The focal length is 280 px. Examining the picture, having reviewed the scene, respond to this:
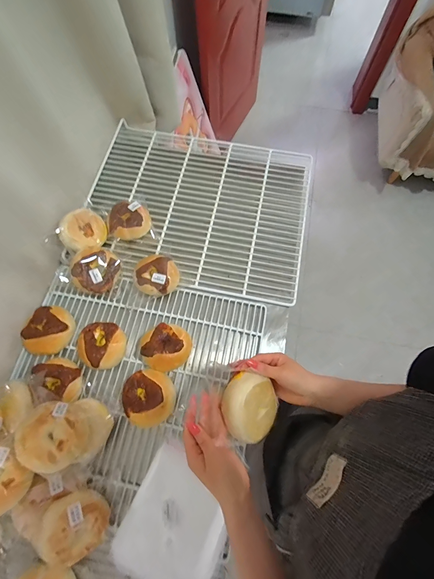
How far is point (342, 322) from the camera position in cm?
136.2

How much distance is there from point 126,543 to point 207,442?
315mm

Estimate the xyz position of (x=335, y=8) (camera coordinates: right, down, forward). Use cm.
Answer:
(75.5, -179.2, 180.0)

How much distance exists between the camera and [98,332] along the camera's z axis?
60.7 centimetres

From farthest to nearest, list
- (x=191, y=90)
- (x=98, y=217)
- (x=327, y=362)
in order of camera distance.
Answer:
(x=327, y=362), (x=191, y=90), (x=98, y=217)

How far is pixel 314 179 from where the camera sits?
1.719 m

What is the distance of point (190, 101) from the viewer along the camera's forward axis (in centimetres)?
118.4

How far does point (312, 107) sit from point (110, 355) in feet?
6.295

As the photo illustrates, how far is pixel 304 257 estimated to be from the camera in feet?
4.760

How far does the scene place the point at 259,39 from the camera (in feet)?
4.758

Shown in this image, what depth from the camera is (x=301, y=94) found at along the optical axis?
1.757 metres

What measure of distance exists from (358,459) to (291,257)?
0.495 metres

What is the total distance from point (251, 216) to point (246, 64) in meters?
1.208

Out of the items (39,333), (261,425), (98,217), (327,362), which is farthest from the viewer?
(327,362)

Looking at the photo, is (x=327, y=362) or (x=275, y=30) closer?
(x=327, y=362)

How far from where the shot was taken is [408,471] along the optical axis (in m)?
0.246

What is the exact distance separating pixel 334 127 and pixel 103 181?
5.200 ft

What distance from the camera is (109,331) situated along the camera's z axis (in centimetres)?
61.2

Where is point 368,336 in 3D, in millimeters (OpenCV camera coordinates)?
(715, 222, 1328)

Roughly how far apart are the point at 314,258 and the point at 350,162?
703mm

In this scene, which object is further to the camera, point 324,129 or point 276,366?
point 324,129

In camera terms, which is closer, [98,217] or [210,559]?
[210,559]

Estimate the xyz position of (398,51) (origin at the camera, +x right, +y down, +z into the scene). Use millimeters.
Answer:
(847, -1107, 1313)
